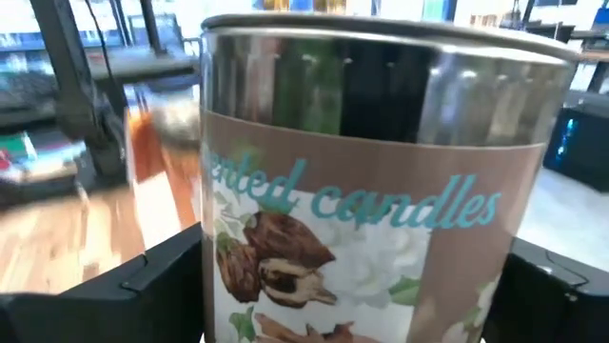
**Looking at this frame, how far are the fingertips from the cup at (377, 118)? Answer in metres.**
approximately 0.068 metres

